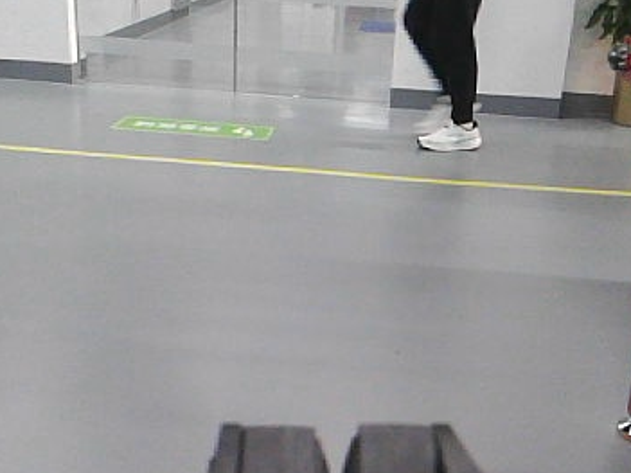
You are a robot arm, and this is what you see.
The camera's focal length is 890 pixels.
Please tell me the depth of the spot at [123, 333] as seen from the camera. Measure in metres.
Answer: 2.17 metres
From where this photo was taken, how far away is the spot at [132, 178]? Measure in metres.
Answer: 3.40 metres
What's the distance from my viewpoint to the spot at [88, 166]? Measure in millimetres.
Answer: 3525 millimetres
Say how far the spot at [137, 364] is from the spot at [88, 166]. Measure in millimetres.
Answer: 1671 millimetres
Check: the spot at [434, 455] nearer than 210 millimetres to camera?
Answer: yes
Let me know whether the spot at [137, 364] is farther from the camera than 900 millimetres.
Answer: yes
